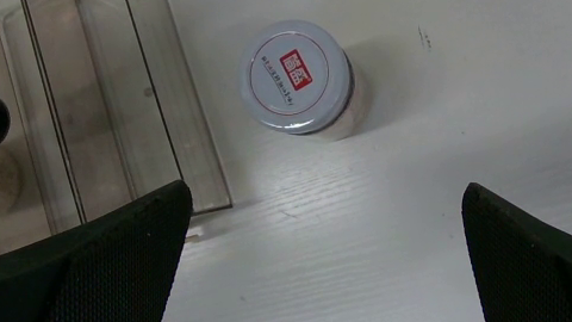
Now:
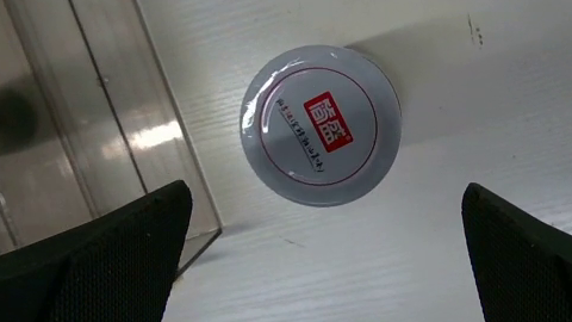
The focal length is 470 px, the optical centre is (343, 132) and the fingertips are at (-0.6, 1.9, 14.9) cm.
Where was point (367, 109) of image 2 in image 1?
[322, 60]
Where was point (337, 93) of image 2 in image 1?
[302, 50]
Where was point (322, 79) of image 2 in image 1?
[292, 41]
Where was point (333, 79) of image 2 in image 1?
[299, 41]
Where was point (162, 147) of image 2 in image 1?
[190, 134]
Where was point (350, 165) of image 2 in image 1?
[311, 99]
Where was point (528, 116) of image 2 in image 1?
[472, 99]
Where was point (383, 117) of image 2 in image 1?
[334, 68]
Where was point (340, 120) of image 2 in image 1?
[304, 67]
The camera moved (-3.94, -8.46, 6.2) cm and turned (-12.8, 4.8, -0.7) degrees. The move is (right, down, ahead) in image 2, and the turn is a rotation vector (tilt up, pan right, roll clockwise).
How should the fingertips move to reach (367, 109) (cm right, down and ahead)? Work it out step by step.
Match in image 1: (322, 60)
Lens distortion: small
Corrected for the turn = (322, 60) rotated by (12.8, -4.8, 0.7) degrees = (281, -55)
Disparity in y = -55 - 109 = -164 px
Pixels from centre = -55 - 132 = -187 px
Depth = (focal length * move down - pixels from centre * move ahead) / disparity = (470 * (-8.46) - (-187) * 6.2) / (-164) = (-3976.2 - (-1159.4)) / (-164) = -2816.8 / (-164) = 17.2 cm
Right of the camera = (x - centre x) * depth / focal length = (367 - 343) * 17.2 / 470 = 0.9 cm
Down from the camera = (y - centre y) * depth / focal length = (109 - 132) * 17.2 / 470 = -0.8 cm
Offset = (right, down, depth) - fingertips = (0.9, -0.8, 17.2) - (-0.6, 1.9, 14.9) = (1.5, -2.7, 2.3) cm
If I closed now, would that point be between the fingertips? no
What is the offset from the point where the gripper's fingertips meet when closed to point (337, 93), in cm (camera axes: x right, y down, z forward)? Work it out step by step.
Match in image 1: (302, 50)
Lens distortion: small
Corrected for the turn = (302, 50) rotated by (12.8, -4.8, 0.7) degrees = (259, -67)
Disparity in y = -67 - 93 = -160 px
Pixels from centre = -67 - 132 = -199 px
Depth = (focal length * move down - pixels from centre * move ahead) / disparity = (470 * (-8.46) - (-199) * 6.2) / (-160) = (-3976.2 - (-1233.8)) / (-160) = -2742.4 / (-160) = 17.1 cm
Right of the camera = (x - centre x) * depth / focal length = (337 - 343) * 17.1 / 470 = -0.2 cm
Down from the camera = (y - centre y) * depth / focal length = (93 - 132) * 17.1 / 470 = -1.4 cm
Offset = (right, down, depth) - fingertips = (-0.2, -1.4, 17.1) - (-0.6, 1.9, 14.9) = (0.4, -3.3, 2.2) cm
If I closed now, would that point be between the fingertips? no
